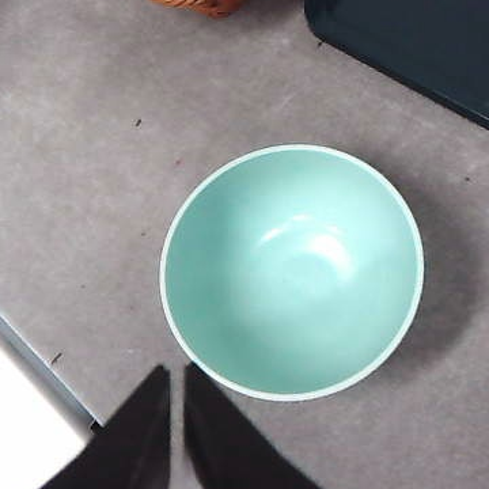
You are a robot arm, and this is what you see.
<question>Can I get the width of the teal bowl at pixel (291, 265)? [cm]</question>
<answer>It's about 11.3 cm across.</answer>
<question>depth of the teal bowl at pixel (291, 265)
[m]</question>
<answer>I'd estimate 0.330 m.</answer>
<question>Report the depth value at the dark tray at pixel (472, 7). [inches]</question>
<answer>About 13.2 in from the camera.</answer>
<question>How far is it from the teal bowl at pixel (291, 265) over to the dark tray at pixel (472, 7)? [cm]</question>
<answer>That's roughly 17.2 cm.</answer>
